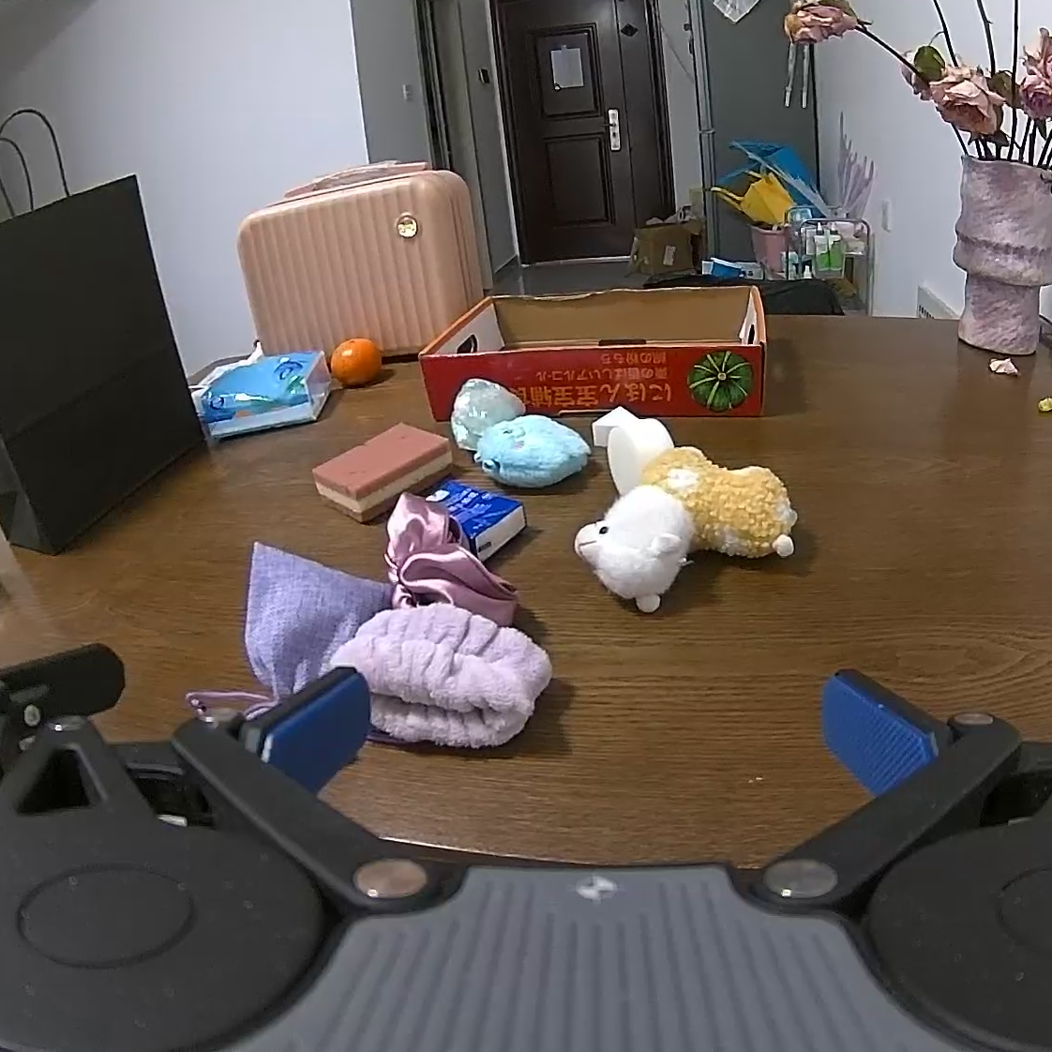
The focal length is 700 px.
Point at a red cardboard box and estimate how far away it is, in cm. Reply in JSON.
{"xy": [683, 351], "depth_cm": 61.0}
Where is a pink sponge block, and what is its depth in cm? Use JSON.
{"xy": [397, 461], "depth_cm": 54.9}
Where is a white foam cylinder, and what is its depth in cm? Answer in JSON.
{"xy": [636, 440], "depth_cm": 48.6}
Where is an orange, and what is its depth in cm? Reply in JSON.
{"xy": [354, 359], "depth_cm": 80.0}
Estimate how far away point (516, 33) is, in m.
4.147
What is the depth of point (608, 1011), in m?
0.041
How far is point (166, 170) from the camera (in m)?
2.707
